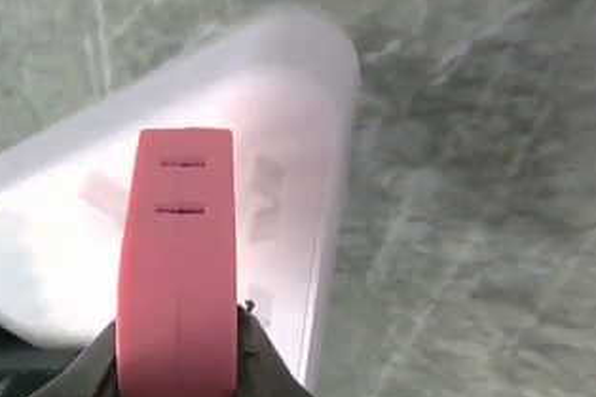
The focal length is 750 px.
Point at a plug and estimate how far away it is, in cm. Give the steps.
Location: (179, 295)
Endpoints: (116, 333), (236, 333)
Size in pixels = 236 - 116 = 120 px
Actual size: about 1.7 cm
Distance = focal length * actual size / size in pixels = 750 * 1.7 / 120 = 10.6 cm
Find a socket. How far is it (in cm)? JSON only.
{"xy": [48, 207], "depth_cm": 18.8}
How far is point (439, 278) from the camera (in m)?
0.31
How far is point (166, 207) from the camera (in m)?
0.12
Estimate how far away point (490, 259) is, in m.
0.28
